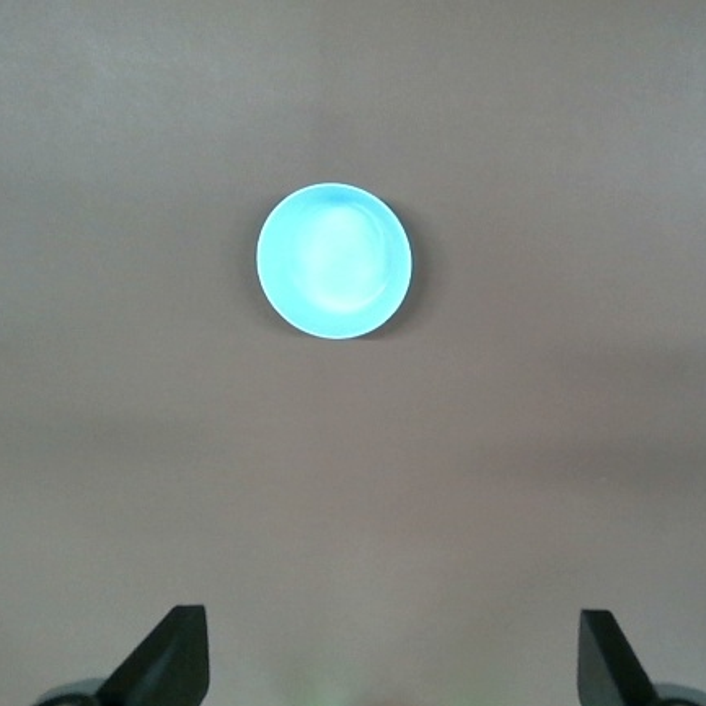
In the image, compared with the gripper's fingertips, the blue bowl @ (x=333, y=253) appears higher.
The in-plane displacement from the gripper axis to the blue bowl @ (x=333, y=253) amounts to 76 millimetres to the left and 134 millimetres up.
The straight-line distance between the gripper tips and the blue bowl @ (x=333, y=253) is 414 millimetres.
